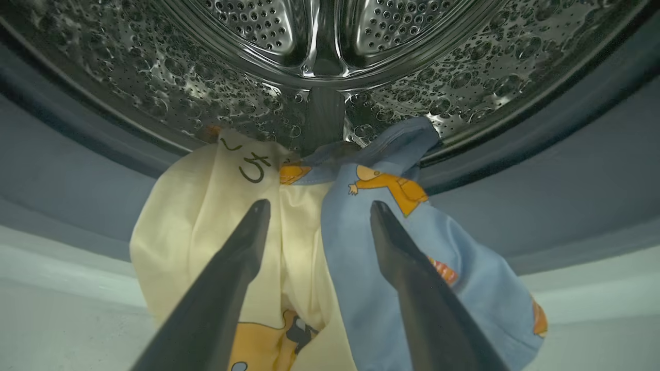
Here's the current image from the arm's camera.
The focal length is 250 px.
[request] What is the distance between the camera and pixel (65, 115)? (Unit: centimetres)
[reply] 14.7 cm
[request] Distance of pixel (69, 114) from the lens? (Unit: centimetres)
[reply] 14.9 cm
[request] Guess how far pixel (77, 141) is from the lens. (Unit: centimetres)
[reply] 15.0 cm
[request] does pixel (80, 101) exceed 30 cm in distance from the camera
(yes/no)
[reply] no
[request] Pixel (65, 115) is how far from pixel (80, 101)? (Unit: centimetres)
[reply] 1.5 cm
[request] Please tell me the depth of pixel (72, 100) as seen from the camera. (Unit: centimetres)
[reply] 15.1 cm
